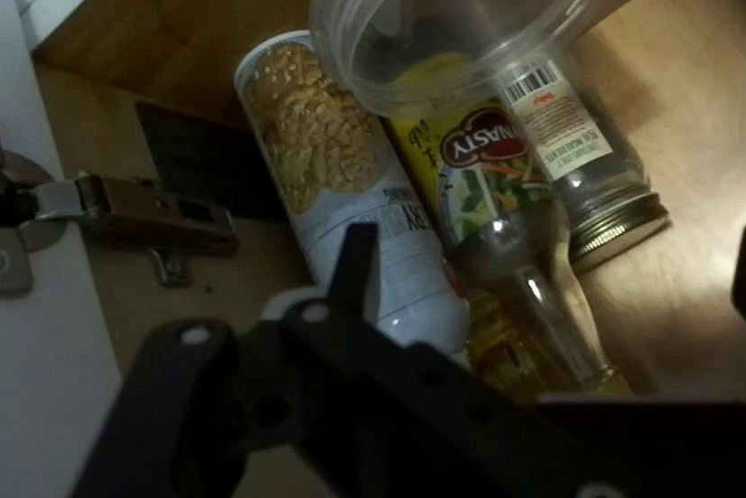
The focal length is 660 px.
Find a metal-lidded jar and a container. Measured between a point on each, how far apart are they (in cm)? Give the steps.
Metal-lidded jar: pixel (588, 157), depth ≈ 36.1 cm
Container: pixel (335, 169), depth ≈ 28.5 cm
Offset across the image ≈ 12.7 cm
Depth offset = 36.1 − 28.5 = 7.6 cm
Distance = √(offset across the image² + depth offset²) = √(12.7² + 7.6²) = 14.8 cm
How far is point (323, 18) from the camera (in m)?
0.219
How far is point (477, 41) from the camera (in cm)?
27.3
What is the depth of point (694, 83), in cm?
41.4
